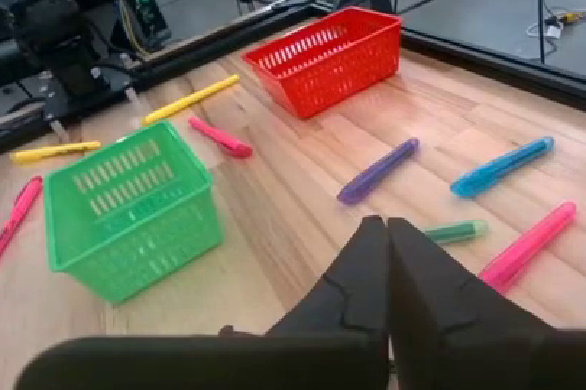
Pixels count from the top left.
Operator: Numbering the items starting from the image's right edge, which gets number 1, the pink marker at pixel x=504, y=270 or the purple marker at pixel x=362, y=185?
(A) the purple marker
(B) the pink marker
Robot: B
Operator: Tap the pink marker at pixel x=504, y=270 on its right side, camera view. Does the pink marker at pixel x=504, y=270 end up farther or closer, relative to the purple marker at pixel x=362, y=185?
(A) farther
(B) closer
Robot: B
